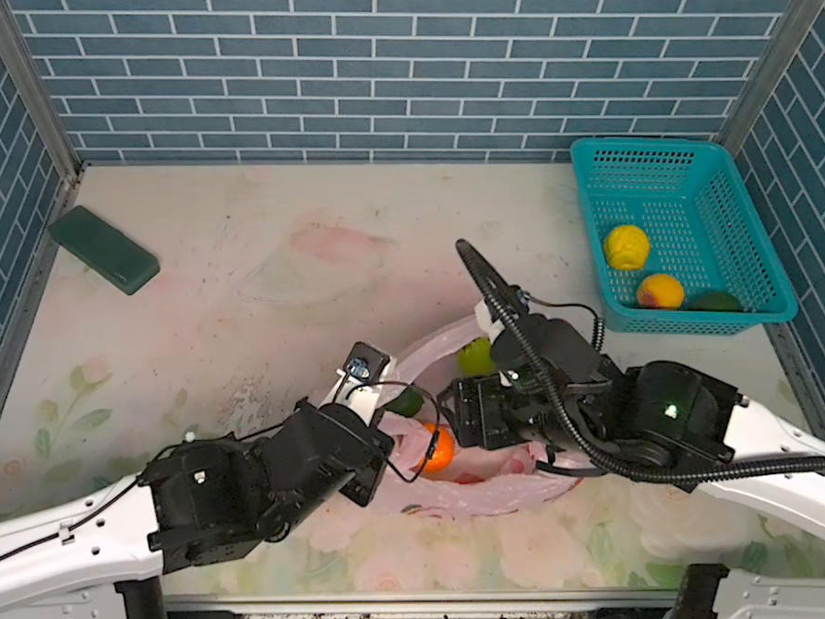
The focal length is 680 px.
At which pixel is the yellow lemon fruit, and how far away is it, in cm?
(627, 245), 105.4 cm
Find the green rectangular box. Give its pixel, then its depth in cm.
(125, 263), 110.1 cm
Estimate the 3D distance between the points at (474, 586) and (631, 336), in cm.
42.3
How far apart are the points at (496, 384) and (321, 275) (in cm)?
50.7
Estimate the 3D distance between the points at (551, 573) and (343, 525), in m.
0.254
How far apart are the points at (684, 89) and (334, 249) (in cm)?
65.2
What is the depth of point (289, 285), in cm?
108.4
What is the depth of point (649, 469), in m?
0.483
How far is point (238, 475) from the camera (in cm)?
54.9
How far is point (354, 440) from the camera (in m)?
0.509
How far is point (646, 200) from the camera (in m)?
1.195
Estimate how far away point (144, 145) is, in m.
1.252
